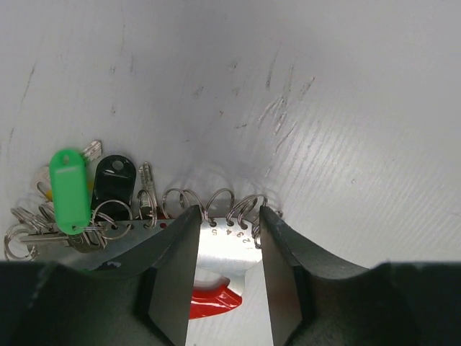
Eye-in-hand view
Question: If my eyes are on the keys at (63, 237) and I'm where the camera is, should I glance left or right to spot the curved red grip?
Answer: right

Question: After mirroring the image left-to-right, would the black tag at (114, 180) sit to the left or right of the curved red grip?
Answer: right

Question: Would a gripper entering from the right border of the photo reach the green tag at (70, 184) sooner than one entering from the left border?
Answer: no

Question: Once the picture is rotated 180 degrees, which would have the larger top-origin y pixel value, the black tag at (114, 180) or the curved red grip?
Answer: the black tag

